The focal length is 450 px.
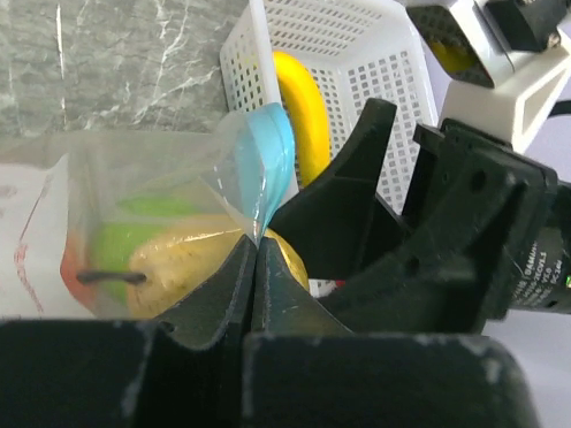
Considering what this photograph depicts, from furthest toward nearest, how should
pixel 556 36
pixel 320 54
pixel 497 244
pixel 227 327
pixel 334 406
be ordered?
1. pixel 320 54
2. pixel 556 36
3. pixel 497 244
4. pixel 227 327
5. pixel 334 406

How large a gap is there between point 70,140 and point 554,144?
0.663 metres

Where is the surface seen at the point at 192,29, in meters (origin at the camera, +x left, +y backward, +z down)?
(0.091, -0.432, -0.181)

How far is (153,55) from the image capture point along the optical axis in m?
0.398

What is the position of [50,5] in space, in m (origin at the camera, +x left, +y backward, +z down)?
(0.184, -0.340, -0.164)

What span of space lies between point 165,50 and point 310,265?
27.5 centimetres

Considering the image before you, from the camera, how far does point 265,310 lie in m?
0.087

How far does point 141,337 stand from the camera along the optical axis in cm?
3.5

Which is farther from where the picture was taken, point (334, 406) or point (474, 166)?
point (474, 166)

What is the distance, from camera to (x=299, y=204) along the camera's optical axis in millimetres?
226

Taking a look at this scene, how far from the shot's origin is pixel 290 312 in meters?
0.086

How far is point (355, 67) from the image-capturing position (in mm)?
562

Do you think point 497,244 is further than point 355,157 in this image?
No

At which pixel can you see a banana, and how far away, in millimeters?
(304, 121), 482 millimeters

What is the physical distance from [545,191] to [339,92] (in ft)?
1.521

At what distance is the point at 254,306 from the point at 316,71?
49.3 cm

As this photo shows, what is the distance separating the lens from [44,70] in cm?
33.1

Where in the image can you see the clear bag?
(6, 201)

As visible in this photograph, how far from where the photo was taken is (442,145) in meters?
0.182
